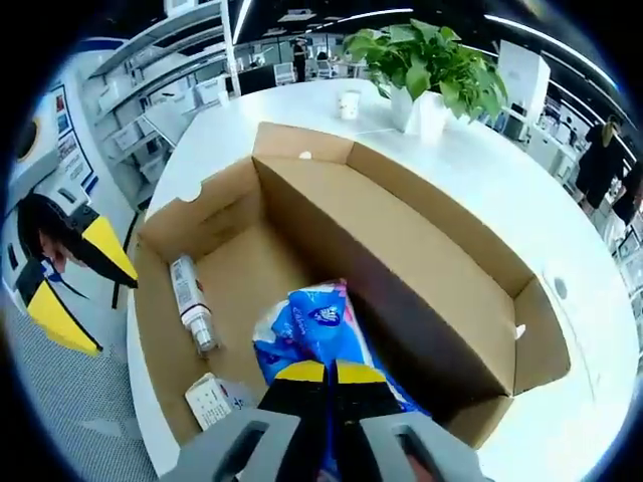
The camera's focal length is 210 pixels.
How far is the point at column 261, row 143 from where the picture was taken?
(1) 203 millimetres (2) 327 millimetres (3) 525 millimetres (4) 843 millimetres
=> 1
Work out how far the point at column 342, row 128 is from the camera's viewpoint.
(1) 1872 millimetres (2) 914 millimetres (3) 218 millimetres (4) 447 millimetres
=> 4
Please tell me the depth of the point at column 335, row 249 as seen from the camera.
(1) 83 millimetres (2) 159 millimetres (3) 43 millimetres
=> 2
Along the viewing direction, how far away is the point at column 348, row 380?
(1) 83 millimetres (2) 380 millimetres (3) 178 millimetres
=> 1
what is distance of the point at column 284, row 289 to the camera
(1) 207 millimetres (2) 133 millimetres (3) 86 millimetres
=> 1
